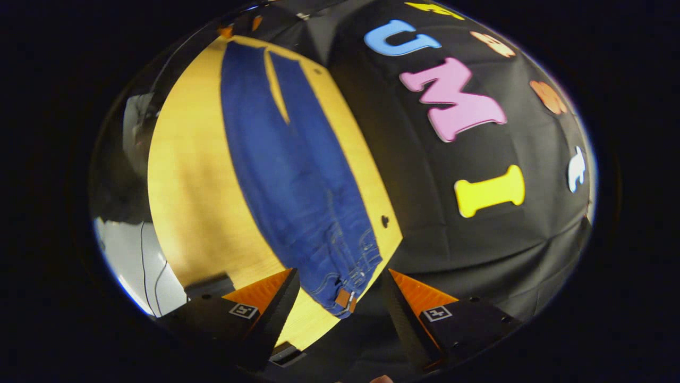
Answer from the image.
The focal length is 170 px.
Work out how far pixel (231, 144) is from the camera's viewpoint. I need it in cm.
I'd say 24.8 centimeters.
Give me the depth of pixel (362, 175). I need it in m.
The camera is 0.582 meters from pixel (362, 175).
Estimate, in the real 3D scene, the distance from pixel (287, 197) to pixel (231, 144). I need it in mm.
approx 159 millimeters
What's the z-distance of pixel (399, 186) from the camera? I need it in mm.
Looks like 664 millimeters.
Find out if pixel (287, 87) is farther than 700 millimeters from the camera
no
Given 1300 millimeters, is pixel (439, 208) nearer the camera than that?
yes
